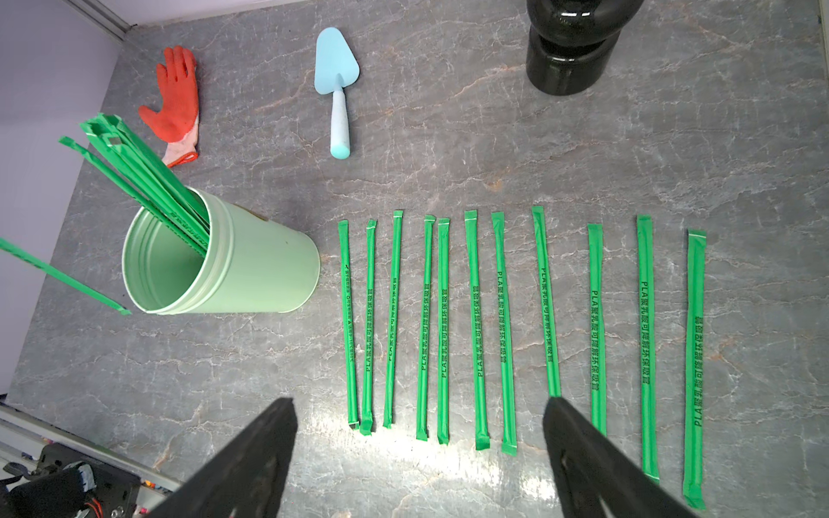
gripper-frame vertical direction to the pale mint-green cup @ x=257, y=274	down
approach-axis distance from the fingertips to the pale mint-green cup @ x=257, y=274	195 millimeters
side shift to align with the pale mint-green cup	166 millimeters left
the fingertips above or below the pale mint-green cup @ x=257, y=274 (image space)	below
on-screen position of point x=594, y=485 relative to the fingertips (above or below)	below
